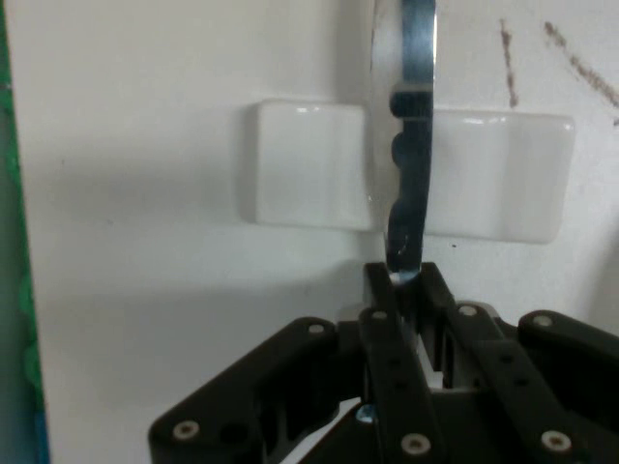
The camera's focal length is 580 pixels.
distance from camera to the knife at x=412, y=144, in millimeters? 180
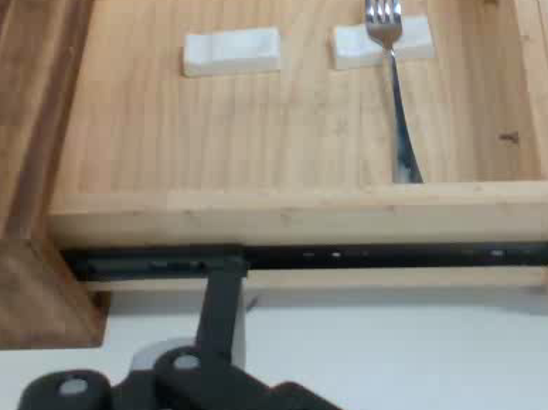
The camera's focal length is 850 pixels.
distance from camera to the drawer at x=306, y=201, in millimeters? 470
